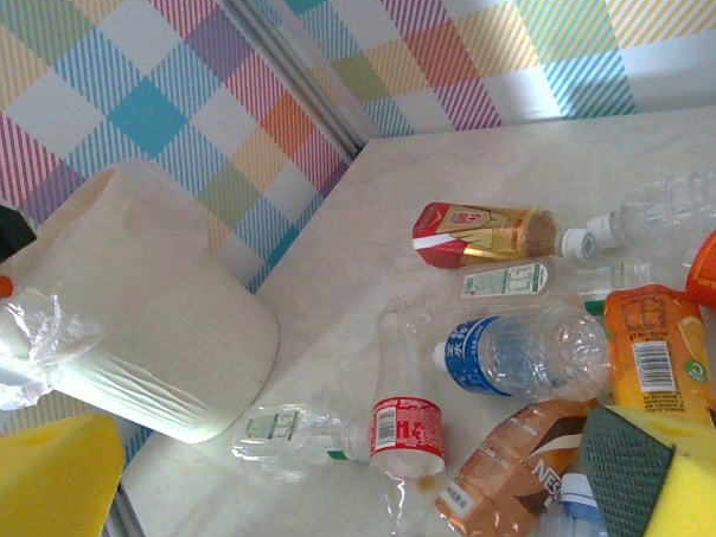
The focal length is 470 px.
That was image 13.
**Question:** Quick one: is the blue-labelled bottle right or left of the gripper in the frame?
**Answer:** right

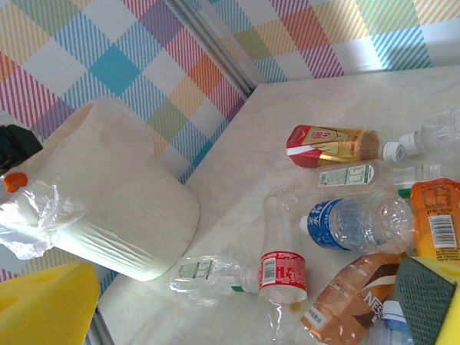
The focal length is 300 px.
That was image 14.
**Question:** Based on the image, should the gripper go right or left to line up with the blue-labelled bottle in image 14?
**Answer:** right

